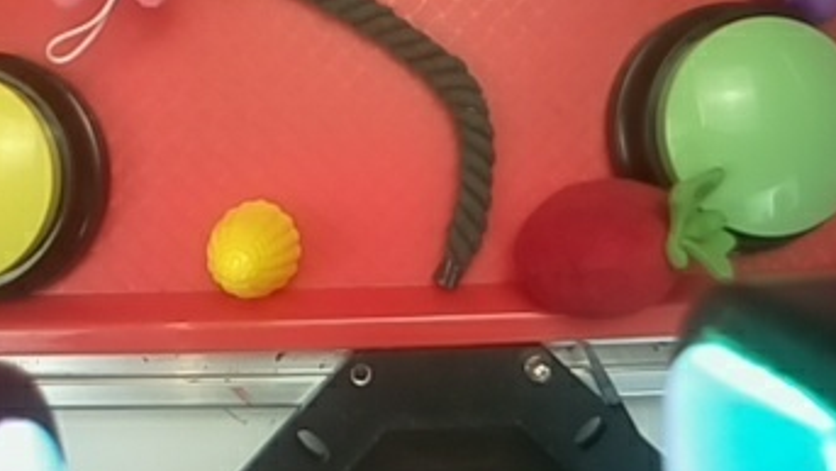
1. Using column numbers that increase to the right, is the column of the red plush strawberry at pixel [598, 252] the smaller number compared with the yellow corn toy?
no
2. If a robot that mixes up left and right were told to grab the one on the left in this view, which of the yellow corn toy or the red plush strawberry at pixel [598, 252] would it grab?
the red plush strawberry
